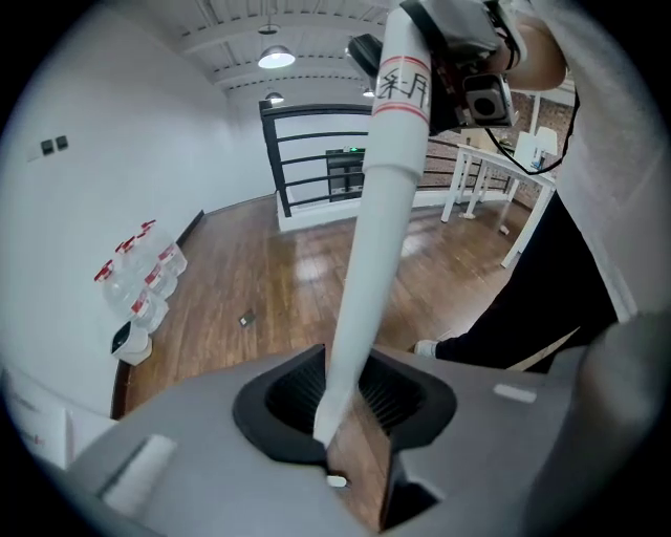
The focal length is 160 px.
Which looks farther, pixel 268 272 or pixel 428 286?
pixel 268 272

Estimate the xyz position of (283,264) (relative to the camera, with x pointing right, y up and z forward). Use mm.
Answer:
(-385, 6, 1065)

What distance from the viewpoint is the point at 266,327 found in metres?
0.731

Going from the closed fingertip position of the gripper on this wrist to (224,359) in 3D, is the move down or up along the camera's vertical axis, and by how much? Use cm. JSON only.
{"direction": "down", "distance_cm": 39.7}

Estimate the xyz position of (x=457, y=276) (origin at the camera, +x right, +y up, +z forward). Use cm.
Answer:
(78.5, -7.1, 91.2)

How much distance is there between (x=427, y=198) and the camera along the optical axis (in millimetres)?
1710

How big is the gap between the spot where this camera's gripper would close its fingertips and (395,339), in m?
0.673

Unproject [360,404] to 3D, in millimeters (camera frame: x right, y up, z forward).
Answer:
(79, -522, 483)

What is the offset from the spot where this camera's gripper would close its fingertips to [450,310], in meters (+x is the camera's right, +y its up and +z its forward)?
(0.593, -0.192, 0.632)

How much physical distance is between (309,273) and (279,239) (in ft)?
1.703

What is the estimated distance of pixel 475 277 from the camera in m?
0.893

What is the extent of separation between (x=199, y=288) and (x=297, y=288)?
2.490ft

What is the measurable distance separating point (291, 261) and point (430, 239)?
1.120 meters

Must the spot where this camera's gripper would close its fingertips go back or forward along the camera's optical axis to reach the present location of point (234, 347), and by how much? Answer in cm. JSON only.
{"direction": "forward", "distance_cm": 53.7}

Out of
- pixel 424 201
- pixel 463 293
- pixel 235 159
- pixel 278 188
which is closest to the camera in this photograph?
pixel 463 293

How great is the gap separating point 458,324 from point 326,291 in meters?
0.736

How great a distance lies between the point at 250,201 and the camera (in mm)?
2103

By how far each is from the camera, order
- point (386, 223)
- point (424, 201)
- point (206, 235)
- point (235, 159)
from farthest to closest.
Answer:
1. point (235, 159)
2. point (424, 201)
3. point (206, 235)
4. point (386, 223)

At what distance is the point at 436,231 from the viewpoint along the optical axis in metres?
1.311

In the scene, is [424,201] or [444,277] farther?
[424,201]

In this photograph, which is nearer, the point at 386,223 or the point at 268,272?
the point at 386,223

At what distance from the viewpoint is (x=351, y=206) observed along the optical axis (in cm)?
150.5

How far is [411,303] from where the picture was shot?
0.796 metres

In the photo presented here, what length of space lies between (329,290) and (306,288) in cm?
13.5

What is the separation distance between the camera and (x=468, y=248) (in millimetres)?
1126

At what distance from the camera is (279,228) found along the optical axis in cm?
144.1

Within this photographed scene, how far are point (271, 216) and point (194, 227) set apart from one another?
119.7cm
